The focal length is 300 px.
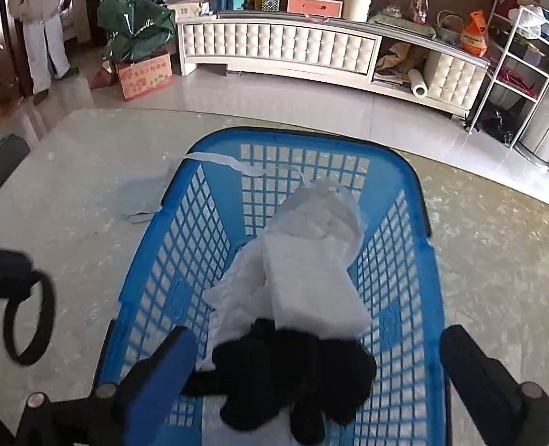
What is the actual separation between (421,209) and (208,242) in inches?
6.91

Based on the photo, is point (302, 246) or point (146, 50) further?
point (146, 50)

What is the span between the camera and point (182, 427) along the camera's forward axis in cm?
16.1

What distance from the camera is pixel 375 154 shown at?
8.84 inches

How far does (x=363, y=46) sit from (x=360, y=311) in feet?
4.790

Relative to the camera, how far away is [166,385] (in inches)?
3.17

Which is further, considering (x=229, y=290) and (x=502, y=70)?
(x=502, y=70)

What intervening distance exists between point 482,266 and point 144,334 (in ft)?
1.219

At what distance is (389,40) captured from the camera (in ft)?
4.222

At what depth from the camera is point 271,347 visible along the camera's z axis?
164 mm

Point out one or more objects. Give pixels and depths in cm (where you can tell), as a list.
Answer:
- blue plastic basket (417, 253): 16.5 cm
- light blue cloth (142, 200): 36.4 cm
- long white cabinet (278, 44): 133.3 cm
- person (42, 8)

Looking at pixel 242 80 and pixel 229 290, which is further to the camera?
pixel 242 80

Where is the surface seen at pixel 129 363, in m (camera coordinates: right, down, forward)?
(-0.084, 0.075, 0.135)

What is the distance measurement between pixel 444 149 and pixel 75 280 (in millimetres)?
1419

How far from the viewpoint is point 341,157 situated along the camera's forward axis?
0.770ft

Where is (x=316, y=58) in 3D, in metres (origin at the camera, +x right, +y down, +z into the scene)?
(0.187, -0.866, 1.345)

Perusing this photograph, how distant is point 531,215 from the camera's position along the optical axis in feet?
1.157

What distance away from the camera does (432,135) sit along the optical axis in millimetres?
1238
